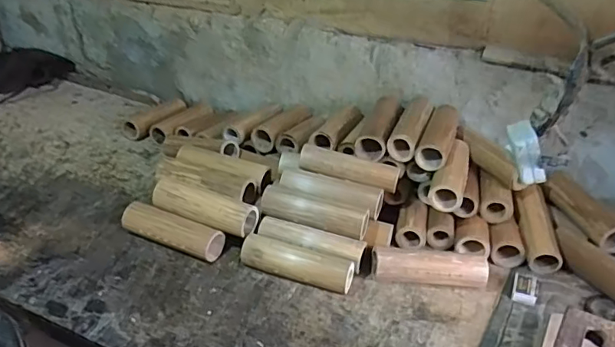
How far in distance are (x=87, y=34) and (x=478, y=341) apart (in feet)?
4.230

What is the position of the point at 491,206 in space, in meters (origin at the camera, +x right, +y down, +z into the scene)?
(0.335, 0.061, 0.899)

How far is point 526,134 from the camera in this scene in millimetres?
441

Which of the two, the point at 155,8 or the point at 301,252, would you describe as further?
the point at 155,8

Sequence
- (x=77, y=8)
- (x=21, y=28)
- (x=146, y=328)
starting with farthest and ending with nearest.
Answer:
(x=21, y=28)
(x=77, y=8)
(x=146, y=328)

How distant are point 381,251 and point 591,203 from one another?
41.2 cm

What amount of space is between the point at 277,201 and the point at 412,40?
1.593 feet

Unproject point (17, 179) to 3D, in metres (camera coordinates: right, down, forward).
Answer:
(-0.602, 0.012, 1.028)

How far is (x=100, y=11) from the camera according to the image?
4.500 ft

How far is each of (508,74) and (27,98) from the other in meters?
1.223

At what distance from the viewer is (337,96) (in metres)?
1.138

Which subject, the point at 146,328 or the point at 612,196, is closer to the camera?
the point at 146,328

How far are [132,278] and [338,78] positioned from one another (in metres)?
0.614

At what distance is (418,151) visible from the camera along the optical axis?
88.9 cm

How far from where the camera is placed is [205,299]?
2.485ft

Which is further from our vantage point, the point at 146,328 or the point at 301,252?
the point at 301,252

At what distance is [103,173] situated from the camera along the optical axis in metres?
1.064

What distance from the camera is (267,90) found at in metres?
1.234

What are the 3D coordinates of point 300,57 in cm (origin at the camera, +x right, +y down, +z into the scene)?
(-1.5, -26.7, 114.2)

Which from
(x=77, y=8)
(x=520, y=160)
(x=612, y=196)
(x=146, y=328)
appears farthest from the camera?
(x=77, y=8)

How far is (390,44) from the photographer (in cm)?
104.6

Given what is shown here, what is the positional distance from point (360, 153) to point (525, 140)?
0.498 metres

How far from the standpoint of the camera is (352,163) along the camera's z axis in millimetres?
897
